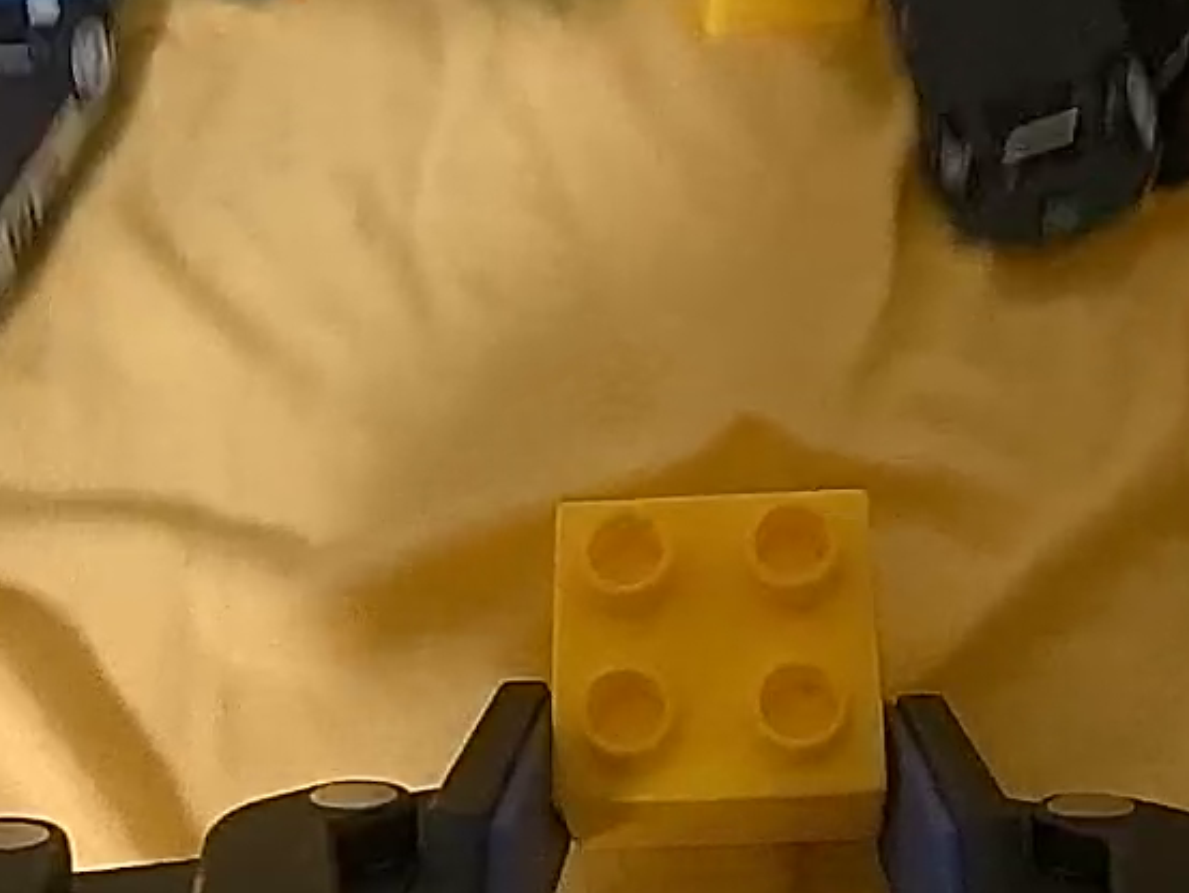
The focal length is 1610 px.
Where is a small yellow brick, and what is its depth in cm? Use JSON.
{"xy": [715, 632], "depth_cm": 14.5}
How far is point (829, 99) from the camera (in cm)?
21.4
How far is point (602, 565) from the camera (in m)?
0.148
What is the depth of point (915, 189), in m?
0.206
